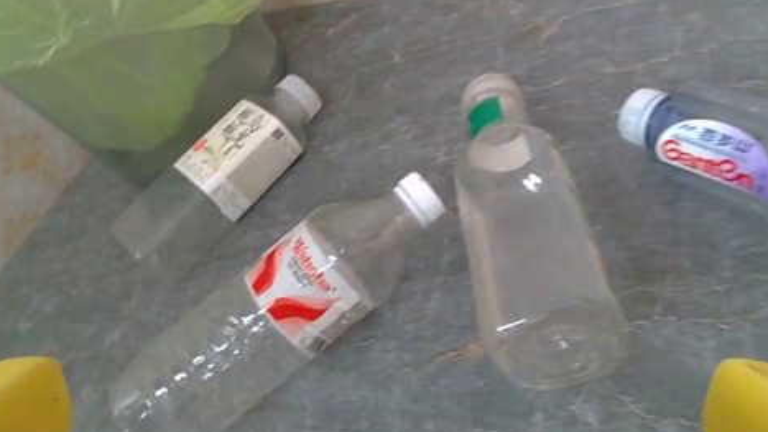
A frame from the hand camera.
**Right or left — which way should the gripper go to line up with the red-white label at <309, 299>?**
Left.

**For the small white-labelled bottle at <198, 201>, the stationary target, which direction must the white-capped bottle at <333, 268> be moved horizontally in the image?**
Left.

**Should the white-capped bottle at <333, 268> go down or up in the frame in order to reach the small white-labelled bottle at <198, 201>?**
Up.

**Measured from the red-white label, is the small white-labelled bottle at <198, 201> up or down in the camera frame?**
Up.

